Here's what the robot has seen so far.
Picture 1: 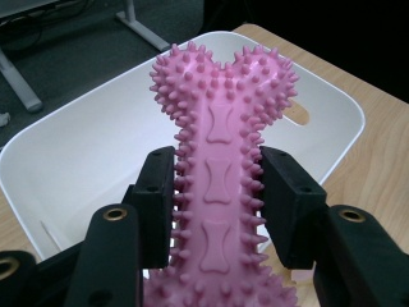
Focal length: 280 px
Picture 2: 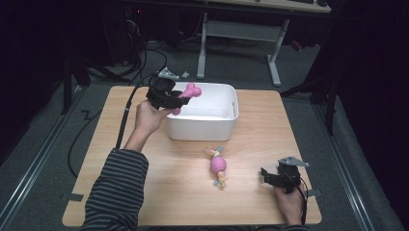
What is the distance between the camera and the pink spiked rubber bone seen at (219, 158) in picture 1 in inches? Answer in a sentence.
Its depth is about 3.3 inches.

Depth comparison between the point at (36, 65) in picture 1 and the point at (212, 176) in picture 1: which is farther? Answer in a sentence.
It's the point at (36, 65) in picture 1.

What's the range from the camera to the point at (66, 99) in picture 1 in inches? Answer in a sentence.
That's 50.6 inches.

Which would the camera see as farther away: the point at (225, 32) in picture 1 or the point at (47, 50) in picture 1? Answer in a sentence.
The point at (47, 50) in picture 1 is further.

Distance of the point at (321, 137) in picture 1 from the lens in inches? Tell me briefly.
About 11.1 inches.

